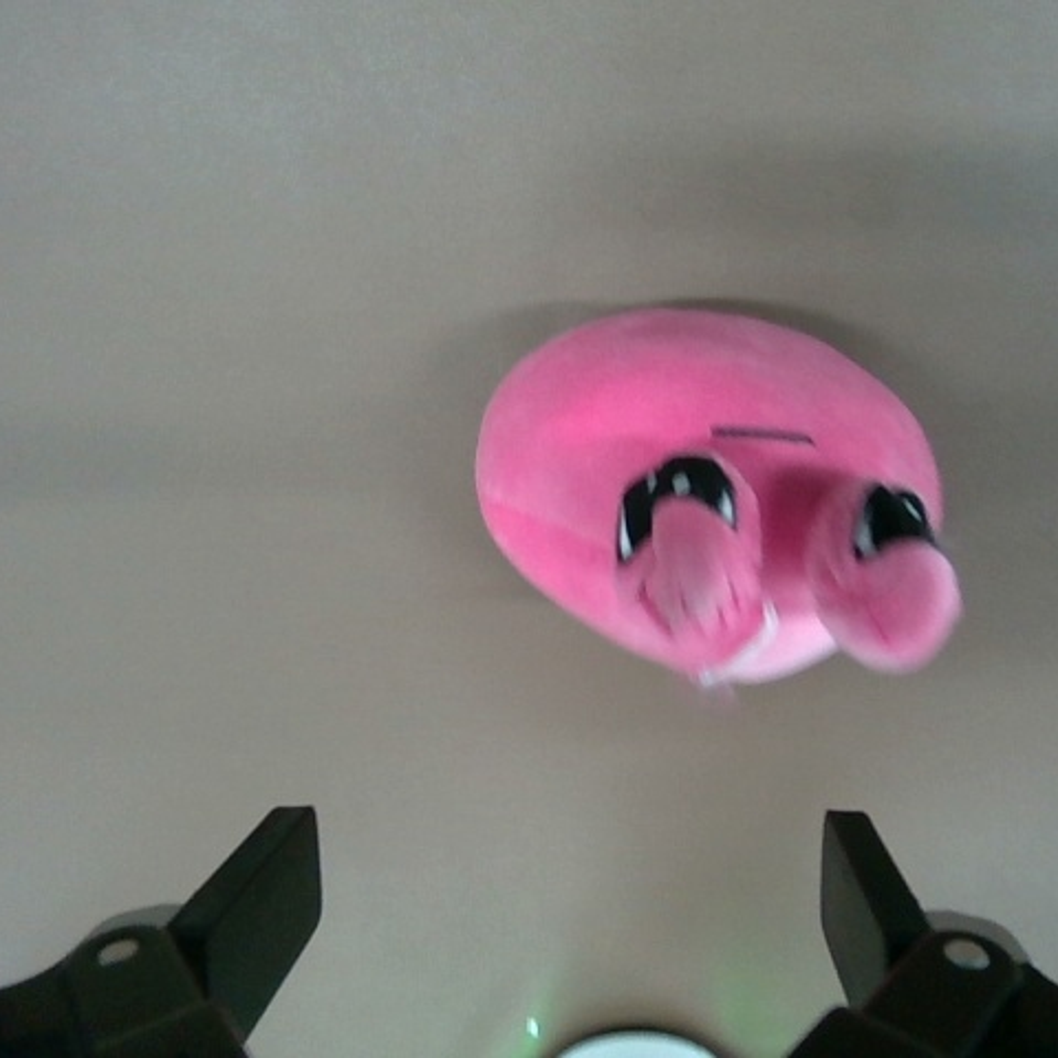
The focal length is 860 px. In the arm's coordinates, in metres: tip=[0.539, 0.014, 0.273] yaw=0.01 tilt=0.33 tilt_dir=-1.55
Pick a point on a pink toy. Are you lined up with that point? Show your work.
Pink toy: at (697, 479)
Where the gripper would land: (589, 545)
Offset right in the image: about 0.034 m
Offset up in the image: about 0.036 m
Image right, in the arm's axes = (cos(yaw), sin(yaw)) = (cos(0.01), sin(0.01)) = (1.000, 0.010)
Image up, in the arm's axes = (-sin(yaw), cos(yaw)) = (-0.010, 1.000)
Move = offset right * image right + offset up * image up = 0.034 * (1.000, 0.010) + 0.036 * (-0.010, 1.000) = (0.034, 0.036) m
New position = tip + move = (0.539, 0.014) + (0.034, 0.036) = (0.573, 0.050) m
Distance to move = sqrt(0.034^2 + 0.036^2) = 0.050 m
Lined up (within 0.02 m)? 0.050 >= 0.02, so no
